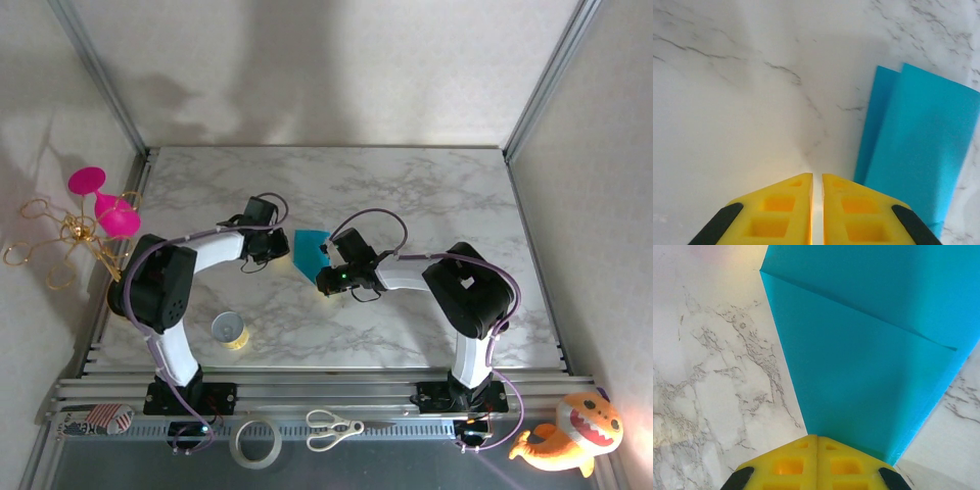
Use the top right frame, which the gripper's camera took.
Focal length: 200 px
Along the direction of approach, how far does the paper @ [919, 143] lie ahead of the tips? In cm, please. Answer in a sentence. The approach depth from the fingertips to the paper @ [919, 143] is about 3.3 centimeters.
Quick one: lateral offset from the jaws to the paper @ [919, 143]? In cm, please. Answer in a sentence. The side offset from the fingertips to the paper @ [919, 143] works out to 6.2 centimeters right.
